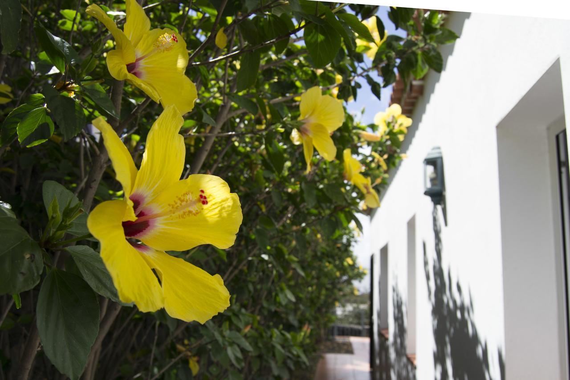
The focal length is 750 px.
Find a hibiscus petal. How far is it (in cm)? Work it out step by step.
Location: (124, 258)
Edges: (97, 205), (151, 311)
Span in the image = √((151 − 97)² + (311 − 205)²) = 119 px
Physical span ≈ 7.1 cm
Distance = focal length × physical span ÷ span in the image = 750 × 7.1 ÷ 119 = 44.7 cm
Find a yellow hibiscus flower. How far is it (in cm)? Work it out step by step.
Location: (164, 225)
Edges: (152, 126), (183, 319)
Span in the image = √((183 − 152)² + (319 − 126)²) = 195 px
Physical span ≈ 13.1 cm
Distance = focal length × physical span ÷ span in the image = 750 × 13.1 ÷ 195 = 50.4 cm
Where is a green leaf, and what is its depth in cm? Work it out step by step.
Location: (67, 320)
Edges: (62, 270), (72, 379)
Span in the image = √((72 − 62)² + (379 − 270)²) = 109 px
Physical span ≈ 6.8 cm
Distance = focal length × physical span ÷ span in the image = 750 × 6.8 ÷ 109 = 46.8 cm
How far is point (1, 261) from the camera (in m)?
0.440
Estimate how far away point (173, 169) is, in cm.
51.4
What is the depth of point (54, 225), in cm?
48.7
